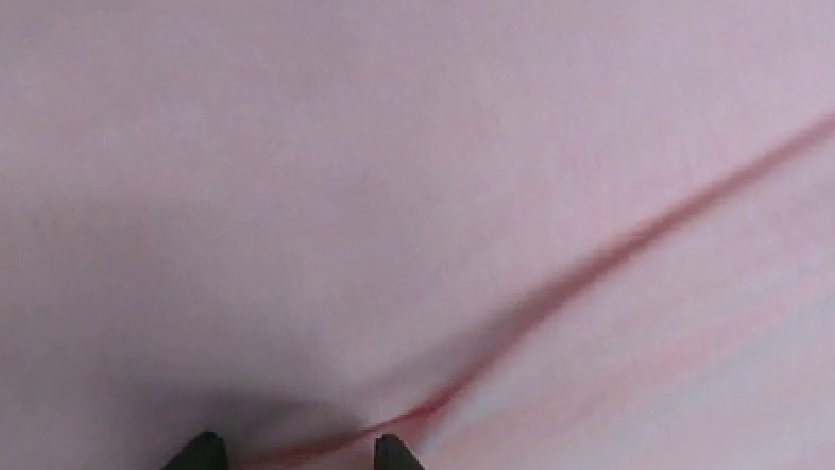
In which direction and by how much should the end effector translate sideways to align with the pink cloth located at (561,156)? Reply in plain English. -> Best guess: 0.048 m right.
gripper pushed 0.08 m where it points... still short of the pink cloth? -> no
